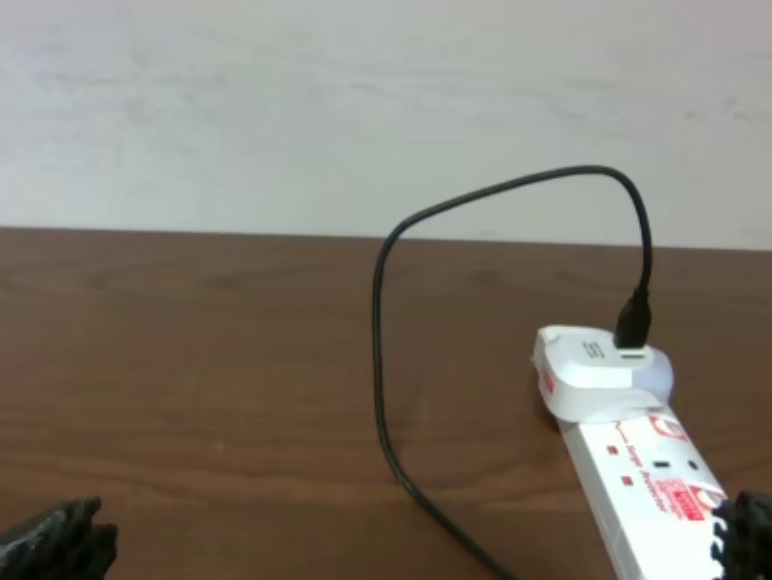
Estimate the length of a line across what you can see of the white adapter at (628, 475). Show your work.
True span: about 6.2 cm
Endpoints: (586, 493), (695, 448)
Apparent span = sqrt((695 - 586)^2 + (493 - 448)^2) = 118 px
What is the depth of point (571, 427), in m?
0.351
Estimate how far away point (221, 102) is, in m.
0.552
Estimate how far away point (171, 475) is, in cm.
33.9
